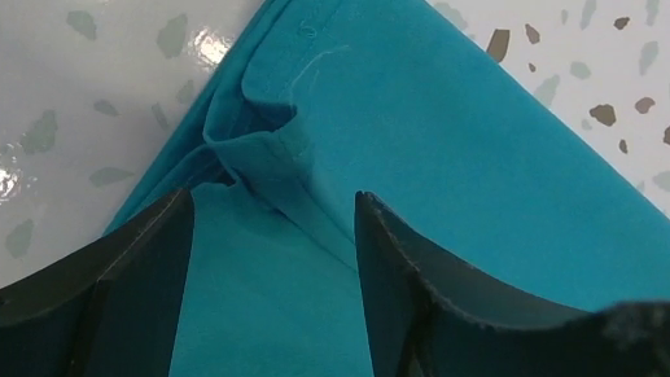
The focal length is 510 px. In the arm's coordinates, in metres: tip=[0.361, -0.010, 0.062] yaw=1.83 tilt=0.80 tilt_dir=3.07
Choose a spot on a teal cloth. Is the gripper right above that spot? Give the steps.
Teal cloth: pixel (347, 91)
Going straight down, the gripper lands at: (241, 173)
Offset right in the image ≈ 0.044 m
Offset up in the image ≈ 0.031 m
Image right, in the arm's axes = (cos(yaw), sin(yaw)) = (cos(1.83), sin(1.83)) = (-0.256, 0.967)
Image up, in the arm's axes = (-sin(yaw), cos(yaw)) = (-0.967, -0.256)
Move = offset right × image right + offset up × image up = 0.044 × (-0.256, 0.967) + 0.031 × (-0.967, -0.256) = (-0.041, 0.035) m
New position = tip + move = (0.361, -0.010) + (-0.041, 0.035) = (0.320, 0.025) m
Distance to move = √((-0.041)² + 0.035²) = 0.054 m
Lined up (within 0.02 m)? 0.054 ≥ 0.02, so no
